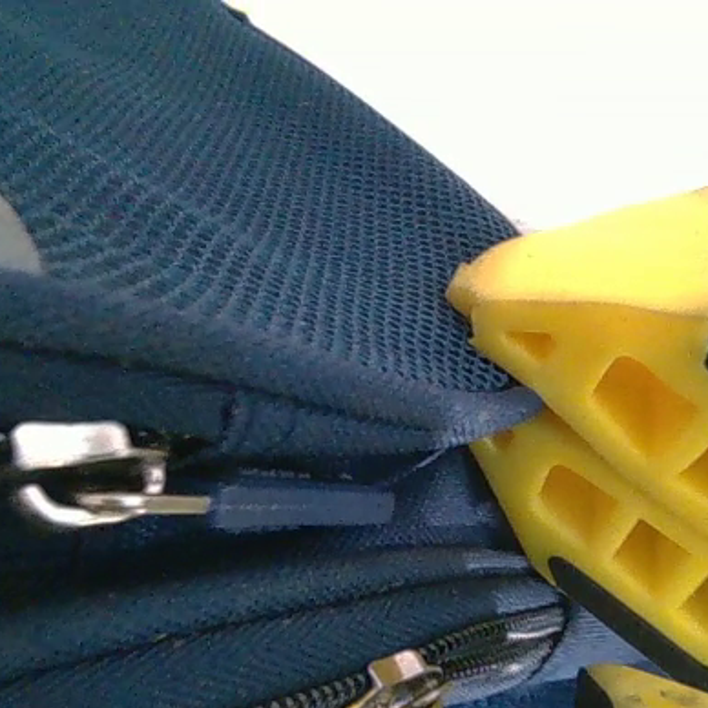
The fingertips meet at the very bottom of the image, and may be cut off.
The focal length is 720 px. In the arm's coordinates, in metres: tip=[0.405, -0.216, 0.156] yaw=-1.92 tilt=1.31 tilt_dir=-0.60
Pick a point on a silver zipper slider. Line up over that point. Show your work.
Silver zipper slider: pixel (396, 694)
Spot straight below the gripper: (410, 705)
Gap right in the image ≈ -0.007 m
Gap up in the image ≈ -0.002 m
Image right, in the arm's axes = (cos(yaw), sin(yaw)) = (cos(-1.92), sin(-1.92)) = (-0.342, -0.940)
Image up, in the arm's axes = (-sin(yaw), cos(yaw)) = (0.940, -0.342)
Move = gap right * image right + gap up * image up = -0.007 * (-0.342, -0.940) + (-0.002) * (0.940, -0.342) = (0.001, 0.007) m
New position = tip + move = (0.405, -0.216) + (0.001, 0.007) = (0.406, -0.209) m
Distance to move = sqrt(0.001^2 + 0.007^2) = 0.007 m
Lined up to begin with (within 0.02 m)? 0.007 < 0.02, so yes
